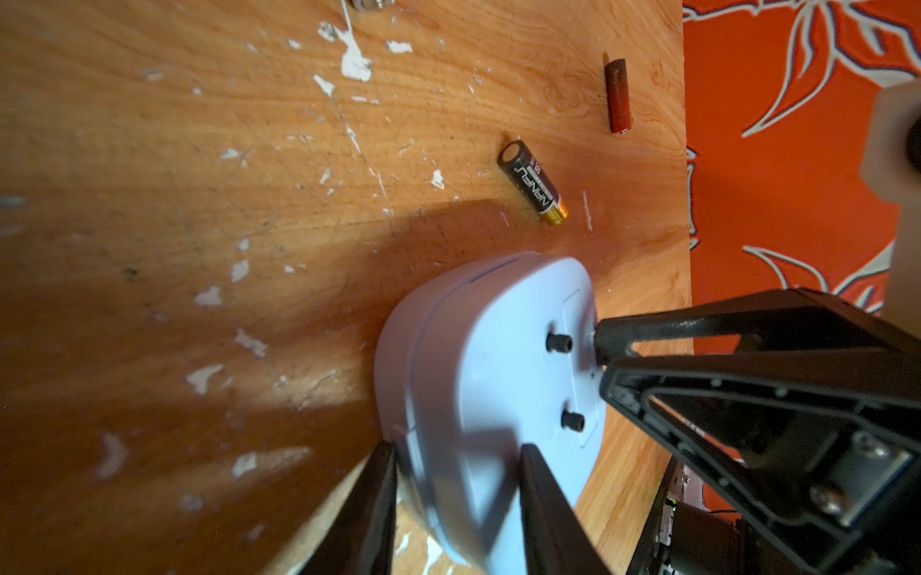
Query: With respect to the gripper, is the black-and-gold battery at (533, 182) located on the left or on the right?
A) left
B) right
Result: B
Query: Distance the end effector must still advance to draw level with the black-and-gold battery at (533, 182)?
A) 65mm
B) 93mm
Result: B
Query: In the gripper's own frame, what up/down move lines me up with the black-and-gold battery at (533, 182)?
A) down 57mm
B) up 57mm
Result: B
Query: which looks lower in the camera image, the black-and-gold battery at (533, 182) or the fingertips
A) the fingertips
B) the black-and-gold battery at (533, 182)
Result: A
